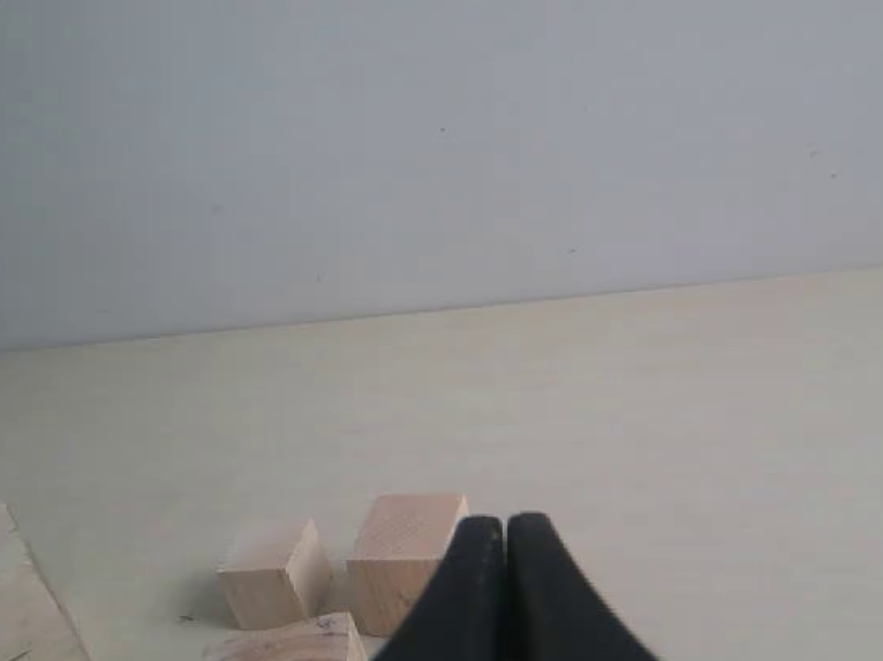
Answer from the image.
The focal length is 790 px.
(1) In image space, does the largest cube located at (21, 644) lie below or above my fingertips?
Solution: below
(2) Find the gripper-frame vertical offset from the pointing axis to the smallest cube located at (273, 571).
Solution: 162 millimeters down
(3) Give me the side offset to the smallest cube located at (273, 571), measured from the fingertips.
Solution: 106 millimeters to the left
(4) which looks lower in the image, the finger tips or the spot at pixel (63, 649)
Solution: the spot at pixel (63, 649)
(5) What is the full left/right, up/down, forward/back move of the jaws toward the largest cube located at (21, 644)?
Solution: 214 millimeters to the left, 178 millimeters down and 197 millimeters forward
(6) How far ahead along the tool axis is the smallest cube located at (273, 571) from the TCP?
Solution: about 227 millimeters
